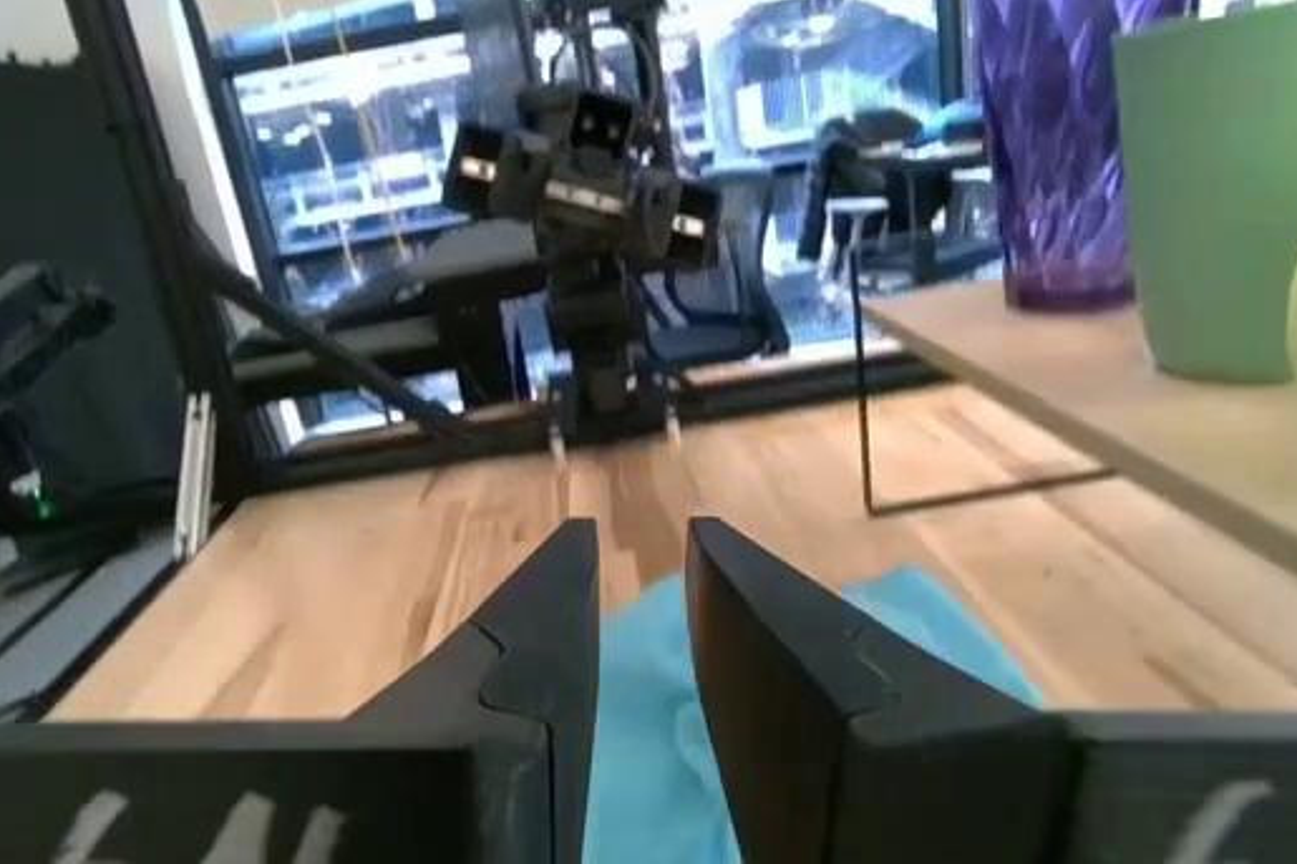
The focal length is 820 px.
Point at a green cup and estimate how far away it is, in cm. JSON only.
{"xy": [1245, 81], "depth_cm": 24.3}
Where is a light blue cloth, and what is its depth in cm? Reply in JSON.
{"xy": [656, 804], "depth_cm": 32.8}
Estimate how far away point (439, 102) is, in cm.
345.0
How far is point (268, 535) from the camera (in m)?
0.687
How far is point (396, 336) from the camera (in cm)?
112.1
